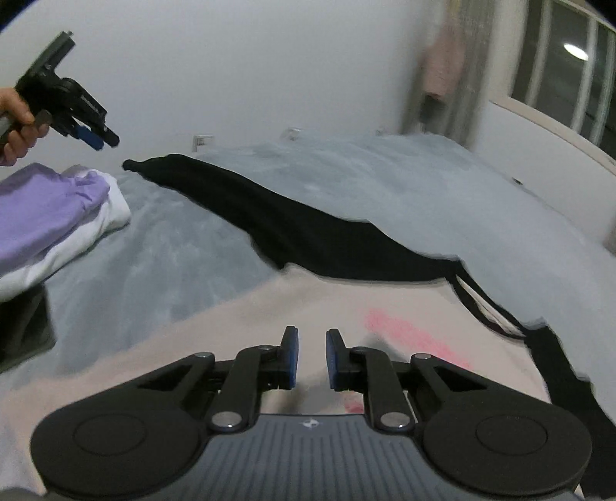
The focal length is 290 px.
| the spot at pixel (341, 282) depth from viewpoint | 28.1 centimeters |
| point-to-point distance the cream shirt seen at (416, 339)–the spot at pixel (438, 263) | 12.9 centimeters |
| nearer item, the spot at pixel (438, 263) vs the cream shirt seen at (416, 339) | The cream shirt seen at (416, 339) |
| distance between the spot at pixel (371, 64) and the spot at pixel (434, 203) | 160.9 centimeters |
| measured depth of the spot at pixel (264, 320) | 23.0 centimeters |
| less depth (the spot at pixel (269, 273) vs the spot at pixel (371, 64)) | The spot at pixel (269, 273) |
| camera-nearest of the spot at pixel (434, 203) and the spot at pixel (490, 144) | The spot at pixel (434, 203) |
| spatial distance the spot at pixel (264, 320) to the spot at pixel (490, 144) | 248.1 centimeters |
